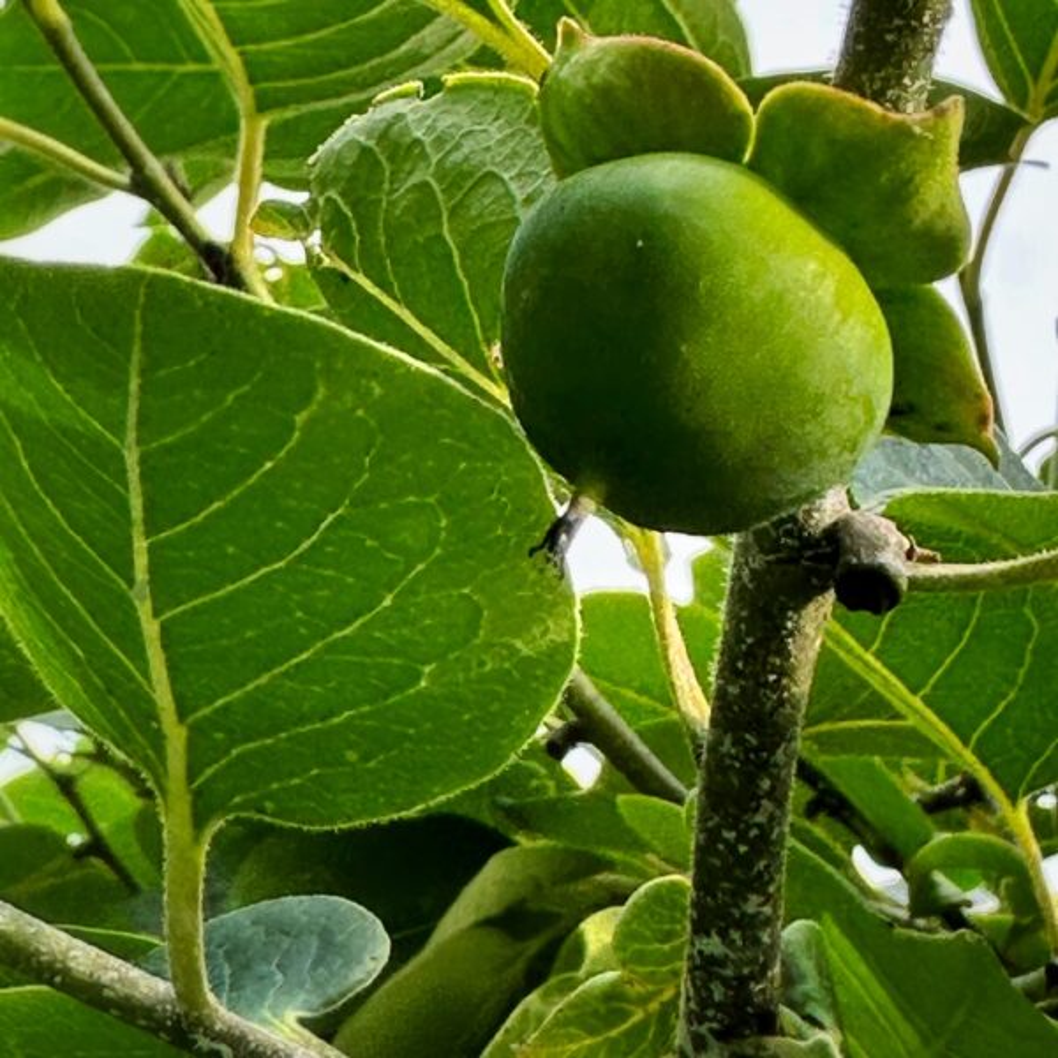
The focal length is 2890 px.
how far away is the surface at (x=175, y=314) from the camera in this shot
(Unit: millimeters) Answer in a sentence.
=> The surface at (x=175, y=314) has a depth from the camera of 283mm.
how far the green persimmon fruit seen at (x=690, y=344) from the surface at (x=175, y=314)
(Unit: millimeters) Reply in plain English.
=> Straight-line distance, the green persimmon fruit seen at (x=690, y=344) to the surface at (x=175, y=314): 57mm.
Measure how far the thick branch seen at (x=755, y=776) and the green leaf seen at (x=429, y=216) are from each other. (Unit: millimeters) Answer in a sentence.
=> The distance separating the thick branch seen at (x=755, y=776) and the green leaf seen at (x=429, y=216) is roughly 106mm.
What's the depth of the thick branch seen at (x=755, y=776) in this frame? (Unit: millimeters) Answer in a sentence.
=> The range from the camera to the thick branch seen at (x=755, y=776) is 292mm.
